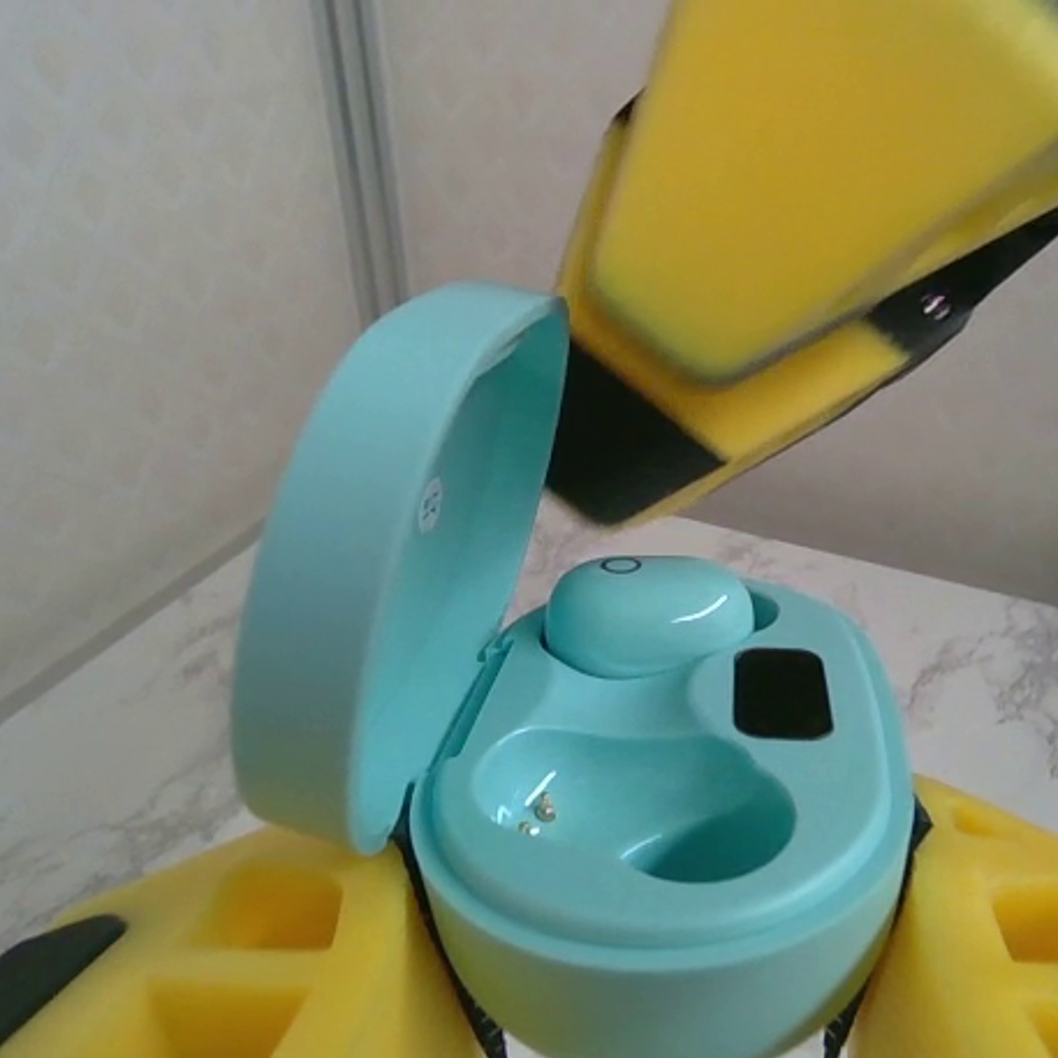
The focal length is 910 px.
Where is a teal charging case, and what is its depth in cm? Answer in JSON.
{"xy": [654, 843], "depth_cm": 7.2}
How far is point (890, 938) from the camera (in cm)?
6.8
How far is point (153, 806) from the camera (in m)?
0.50
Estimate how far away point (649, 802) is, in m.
0.07
